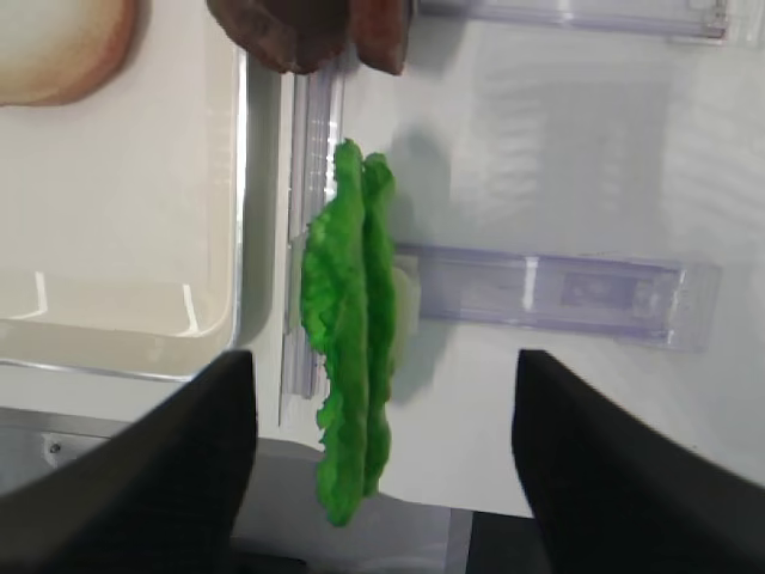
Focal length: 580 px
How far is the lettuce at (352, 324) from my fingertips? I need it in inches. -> 1.0in
